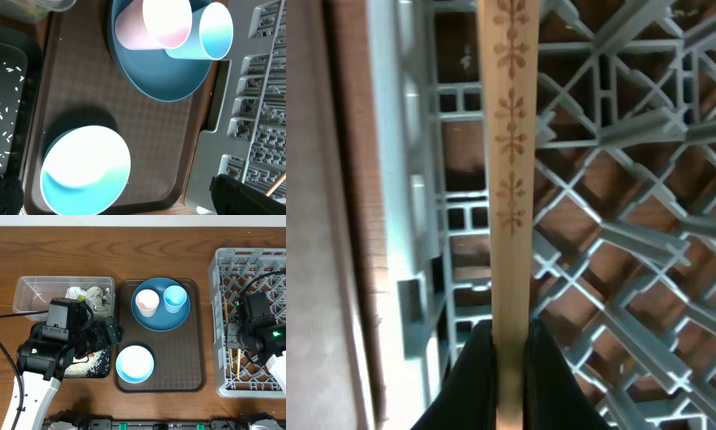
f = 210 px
Where's the pinkish cup seen at <155, 25> relative to you, gripper frame, all three ways? Reply in plain English. -> 53 millimeters right, 58 millimeters up and 221 millimeters forward to reach the pinkish cup seen at <155, 25>.
How far do the fingertips need to slide left or right to match up with the blue plate seen at <165, 75>? Reply in plain English. -> 85 millimeters right to line up with the blue plate seen at <165, 75>.
Relative to the fingertips, is the brown serving tray seen at <165, 145> or the black bin seen at <20, 94> nearer? Reply in plain English. -> The closer one is the black bin.
The distance from the gripper fingertips to the white bowl seen at <86, 171> is what? Reply in plain English. -> Close to 213 millimeters.
In the approach direction, what's the distance between the fingertips and the blue plate seen at <165, 75>? Reply in plain English. -> Estimated 271 millimeters.
